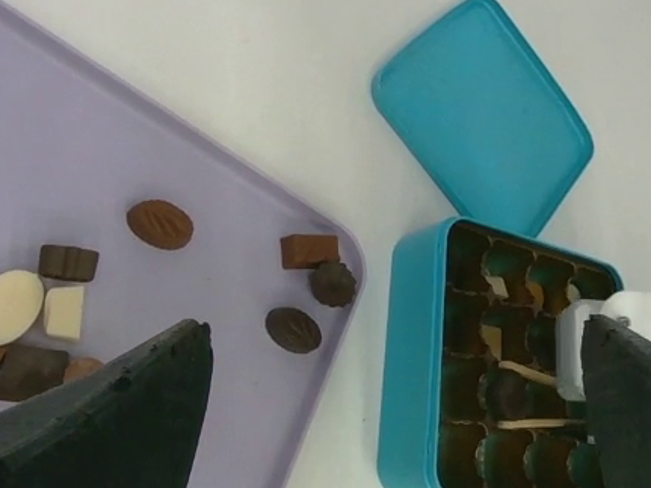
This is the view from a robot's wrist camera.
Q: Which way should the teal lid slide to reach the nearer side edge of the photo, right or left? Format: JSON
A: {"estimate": "right"}
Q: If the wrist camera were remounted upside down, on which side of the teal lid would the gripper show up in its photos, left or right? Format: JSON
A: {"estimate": "right"}
